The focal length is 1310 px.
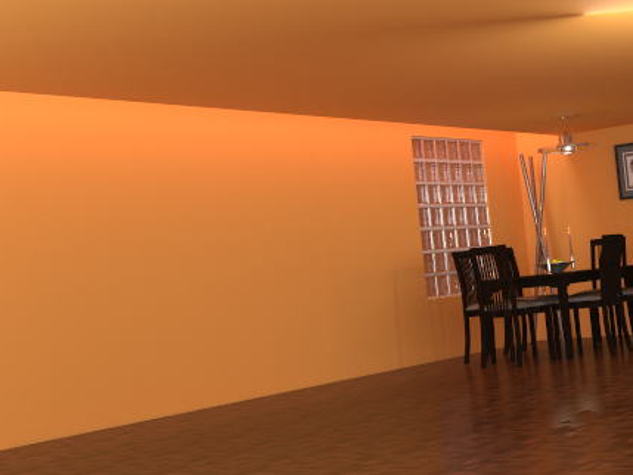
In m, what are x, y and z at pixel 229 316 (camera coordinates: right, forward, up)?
(-0.53, 8.04, -0.48)

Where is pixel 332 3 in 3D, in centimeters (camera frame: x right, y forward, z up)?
(6, 499, 89)

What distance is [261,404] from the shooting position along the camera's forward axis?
7616 mm

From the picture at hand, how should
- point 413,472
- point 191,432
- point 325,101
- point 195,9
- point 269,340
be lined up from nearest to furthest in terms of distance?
point 413,472 < point 195,9 < point 191,432 < point 325,101 < point 269,340

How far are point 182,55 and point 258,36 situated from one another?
1.47 ft

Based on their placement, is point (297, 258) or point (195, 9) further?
point (297, 258)

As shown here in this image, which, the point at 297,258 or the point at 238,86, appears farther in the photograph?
the point at 297,258

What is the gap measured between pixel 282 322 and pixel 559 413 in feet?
10.3

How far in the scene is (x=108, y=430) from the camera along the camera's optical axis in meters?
7.07

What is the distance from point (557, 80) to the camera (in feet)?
25.0

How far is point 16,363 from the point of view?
265 inches

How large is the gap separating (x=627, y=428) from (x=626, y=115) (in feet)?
17.8

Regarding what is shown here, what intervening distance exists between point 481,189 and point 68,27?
20.2 feet

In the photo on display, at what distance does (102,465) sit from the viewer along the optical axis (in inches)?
217

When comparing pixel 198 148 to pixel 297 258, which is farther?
pixel 297 258

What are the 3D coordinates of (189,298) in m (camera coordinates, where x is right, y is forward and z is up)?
(-0.74, 7.78, -0.36)

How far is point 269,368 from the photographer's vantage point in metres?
8.29

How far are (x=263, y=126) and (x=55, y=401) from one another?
2.45m

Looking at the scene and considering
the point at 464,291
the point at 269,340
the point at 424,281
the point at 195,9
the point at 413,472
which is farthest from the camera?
the point at 424,281

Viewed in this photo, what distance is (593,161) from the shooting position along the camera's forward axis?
10776 mm

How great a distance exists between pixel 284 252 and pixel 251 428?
2.33 m

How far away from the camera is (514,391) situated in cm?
678

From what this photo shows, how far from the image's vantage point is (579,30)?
602 cm
